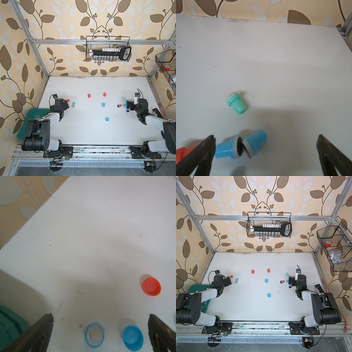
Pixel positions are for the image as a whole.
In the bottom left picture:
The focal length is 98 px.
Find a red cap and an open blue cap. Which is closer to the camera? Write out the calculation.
Red cap: at (151, 287), depth: about 15.6 cm
Open blue cap: at (94, 335), depth: about 12.7 cm
Depths: 12.7 < 15.6
Answer: open blue cap
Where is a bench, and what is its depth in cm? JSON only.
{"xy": [112, 229], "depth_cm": 20.6}
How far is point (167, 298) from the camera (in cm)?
15.2
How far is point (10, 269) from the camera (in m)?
0.17
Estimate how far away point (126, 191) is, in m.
0.26
